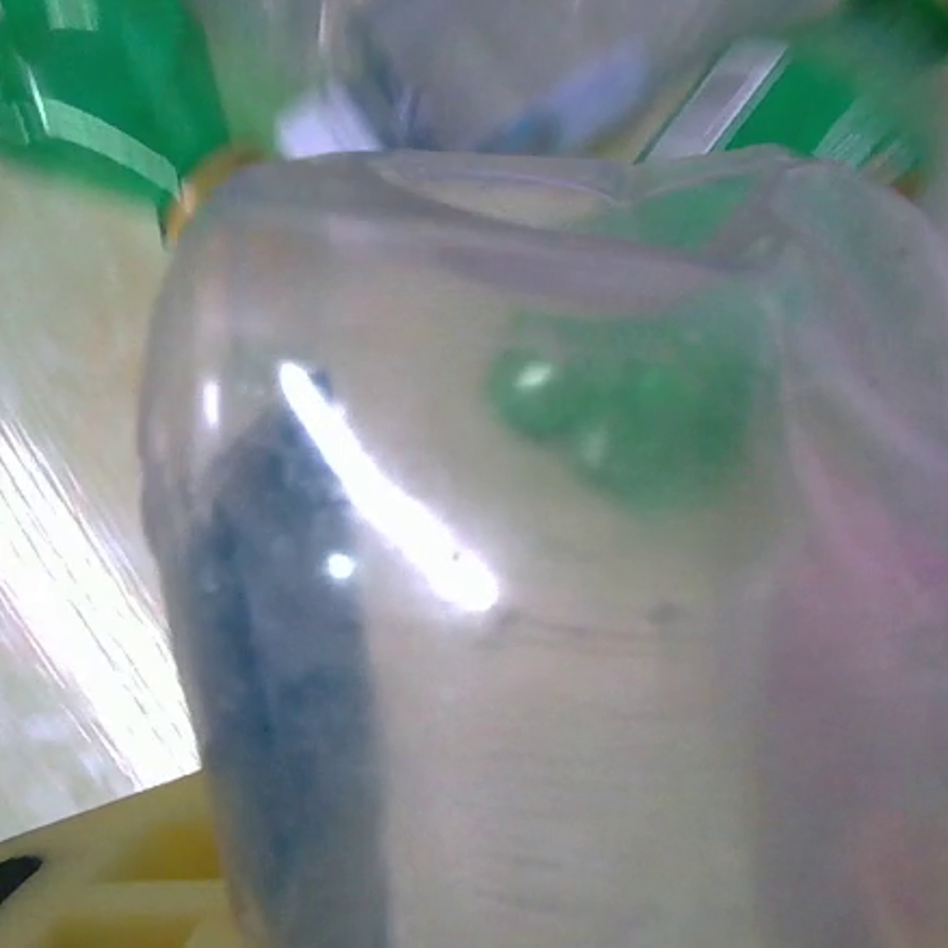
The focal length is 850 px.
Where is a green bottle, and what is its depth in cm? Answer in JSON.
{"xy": [836, 91], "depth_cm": 17.6}
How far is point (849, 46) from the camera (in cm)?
18.6
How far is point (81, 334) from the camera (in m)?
0.23
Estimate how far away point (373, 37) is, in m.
0.23
